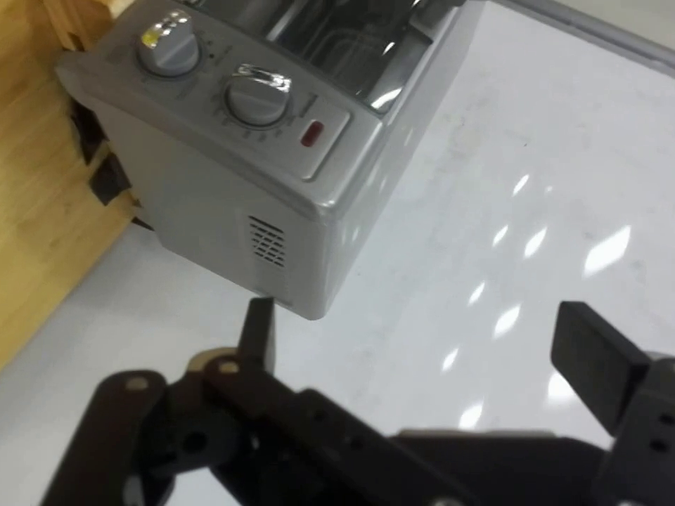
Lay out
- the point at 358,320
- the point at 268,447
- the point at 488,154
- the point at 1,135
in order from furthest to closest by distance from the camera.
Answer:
1. the point at 488,154
2. the point at 358,320
3. the point at 1,135
4. the point at 268,447

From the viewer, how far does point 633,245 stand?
0.695 metres

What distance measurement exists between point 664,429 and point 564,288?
23.78 inches

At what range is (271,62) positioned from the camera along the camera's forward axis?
0.315 m

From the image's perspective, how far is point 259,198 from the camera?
31.4cm

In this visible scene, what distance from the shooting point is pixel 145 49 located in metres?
0.293

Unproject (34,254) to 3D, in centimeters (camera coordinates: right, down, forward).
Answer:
(-27.1, 0.1, 45.3)

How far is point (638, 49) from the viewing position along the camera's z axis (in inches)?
34.44

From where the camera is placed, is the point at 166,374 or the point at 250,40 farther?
the point at 166,374

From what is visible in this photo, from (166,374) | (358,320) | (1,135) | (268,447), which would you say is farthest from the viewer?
(358,320)

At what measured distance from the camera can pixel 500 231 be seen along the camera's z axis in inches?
26.70

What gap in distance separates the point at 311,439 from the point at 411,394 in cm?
50.7

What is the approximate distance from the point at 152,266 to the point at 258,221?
29.0cm

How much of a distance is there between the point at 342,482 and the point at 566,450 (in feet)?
0.143

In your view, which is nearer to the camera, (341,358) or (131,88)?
(131,88)

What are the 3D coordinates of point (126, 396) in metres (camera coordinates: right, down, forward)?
(-0.042, 0.029, 0.101)

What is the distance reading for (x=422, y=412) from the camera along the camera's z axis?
1.847 ft

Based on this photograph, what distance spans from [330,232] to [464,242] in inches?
15.23

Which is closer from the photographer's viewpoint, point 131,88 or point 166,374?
point 131,88

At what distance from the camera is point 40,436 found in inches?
19.54

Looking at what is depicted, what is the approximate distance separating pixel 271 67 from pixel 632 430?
0.281 meters

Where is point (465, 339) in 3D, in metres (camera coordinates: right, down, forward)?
(0.148, 0.100, 0.605)

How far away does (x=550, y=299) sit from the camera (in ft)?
2.108
